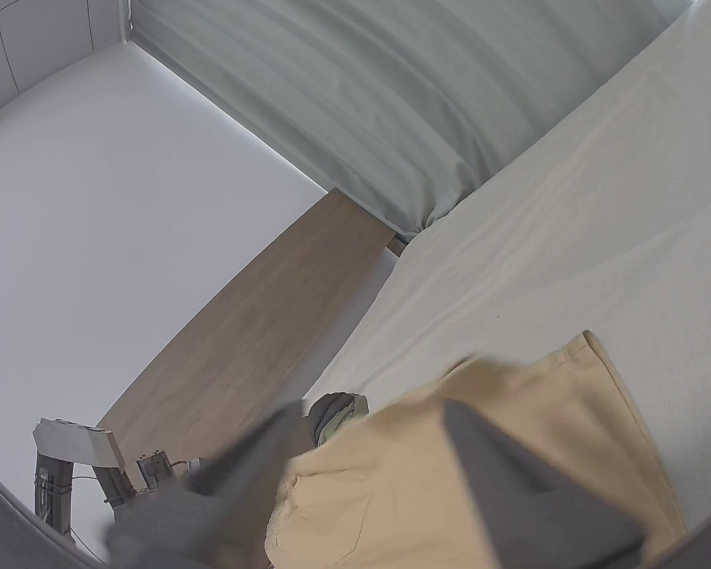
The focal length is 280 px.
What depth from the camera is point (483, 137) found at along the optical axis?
857mm

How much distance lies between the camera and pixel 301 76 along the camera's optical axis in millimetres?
1007

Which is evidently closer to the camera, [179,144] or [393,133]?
[393,133]

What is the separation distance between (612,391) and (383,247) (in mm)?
1210

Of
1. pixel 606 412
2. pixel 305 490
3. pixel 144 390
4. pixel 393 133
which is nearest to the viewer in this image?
pixel 606 412

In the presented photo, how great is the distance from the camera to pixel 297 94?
1.09 meters

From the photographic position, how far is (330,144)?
1.21 m

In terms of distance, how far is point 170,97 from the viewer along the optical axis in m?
1.27

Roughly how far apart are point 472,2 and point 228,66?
1176mm

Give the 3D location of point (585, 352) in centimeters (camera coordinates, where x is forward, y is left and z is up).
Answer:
(19.2, -19.1, -6.1)

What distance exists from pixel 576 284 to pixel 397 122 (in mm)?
955

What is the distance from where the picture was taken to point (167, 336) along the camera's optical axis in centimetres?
94.4

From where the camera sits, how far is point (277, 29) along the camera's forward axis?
87.5 centimetres

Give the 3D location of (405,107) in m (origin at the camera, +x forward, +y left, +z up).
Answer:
(0.894, -0.176, 0.638)

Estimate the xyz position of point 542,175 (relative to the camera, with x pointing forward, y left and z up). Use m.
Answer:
(0.525, -0.418, 0.236)

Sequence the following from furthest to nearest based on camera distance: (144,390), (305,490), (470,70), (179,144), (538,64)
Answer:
(179,144), (144,390), (470,70), (538,64), (305,490)

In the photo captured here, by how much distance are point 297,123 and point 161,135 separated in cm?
75.2

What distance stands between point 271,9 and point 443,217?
114.7 centimetres

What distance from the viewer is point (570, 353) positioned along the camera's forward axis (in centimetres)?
20.6

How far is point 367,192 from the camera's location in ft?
4.32

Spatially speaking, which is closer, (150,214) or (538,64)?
(538,64)

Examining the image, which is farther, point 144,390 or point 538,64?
point 144,390

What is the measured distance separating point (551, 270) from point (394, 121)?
912 mm
